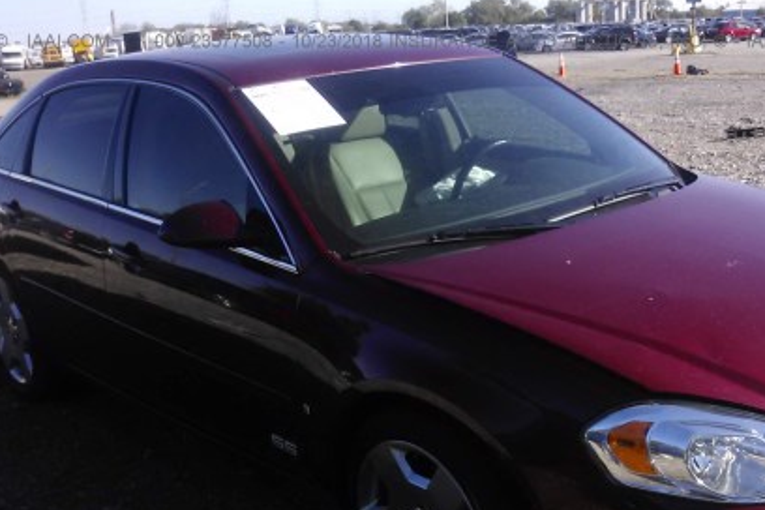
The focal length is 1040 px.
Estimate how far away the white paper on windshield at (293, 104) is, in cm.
356.6
